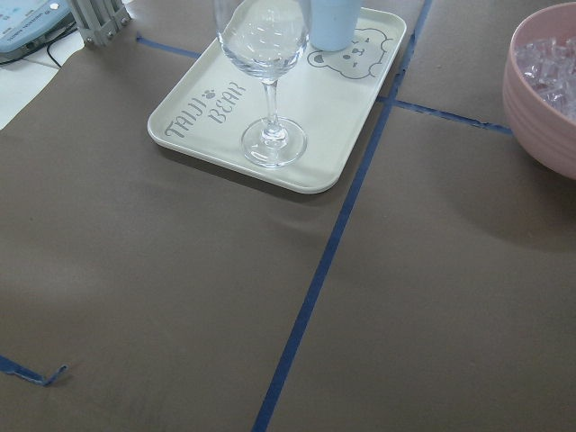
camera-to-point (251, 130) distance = 18.1 inches
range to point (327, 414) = 12.2 inches
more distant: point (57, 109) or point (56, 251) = point (57, 109)
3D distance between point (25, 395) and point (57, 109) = 12.7 inches
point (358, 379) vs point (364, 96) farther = point (364, 96)
